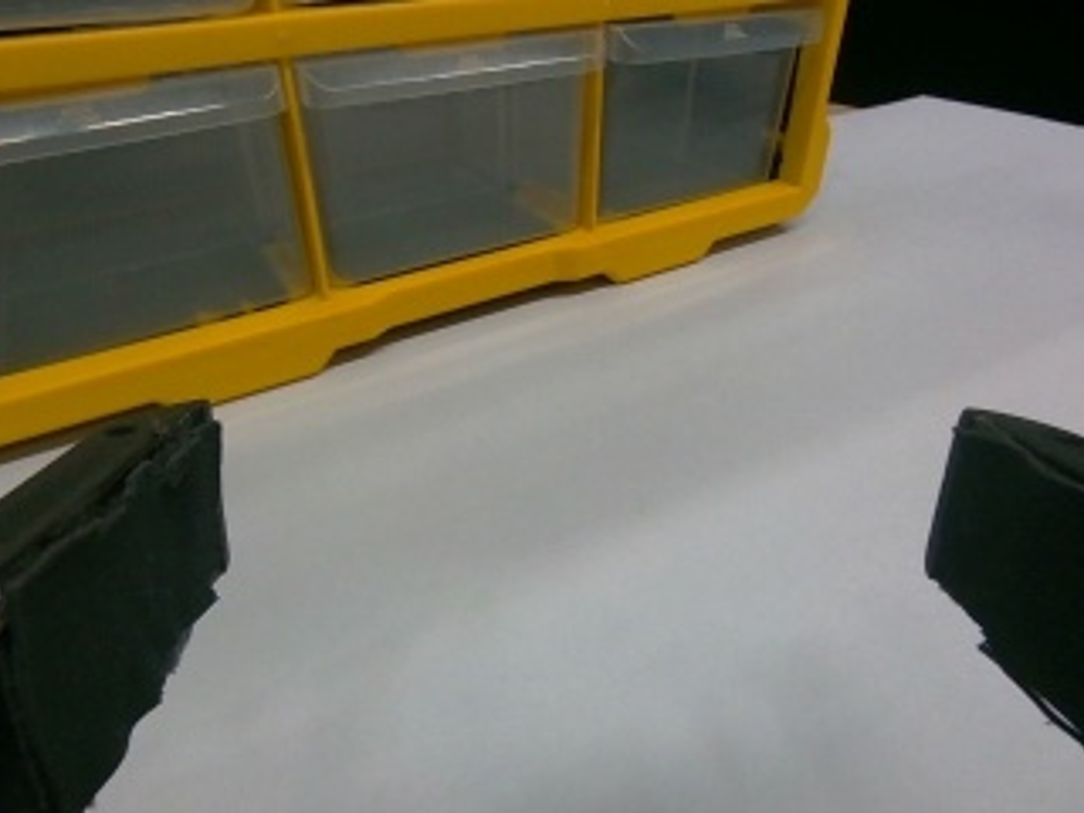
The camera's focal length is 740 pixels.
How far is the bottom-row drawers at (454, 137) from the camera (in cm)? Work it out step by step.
True size ≈ 7.9 cm
Edges: (445, 48), (467, 253)
Size in pixels = √((467 - 445)² + (253 - 48)²) = 206 px
Depth = focal length × true size / size in pixels = 740 × 7.9 / 206 = 28.4 cm
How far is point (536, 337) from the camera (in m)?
0.299
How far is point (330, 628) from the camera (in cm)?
18.2
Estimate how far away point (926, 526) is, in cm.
20.5
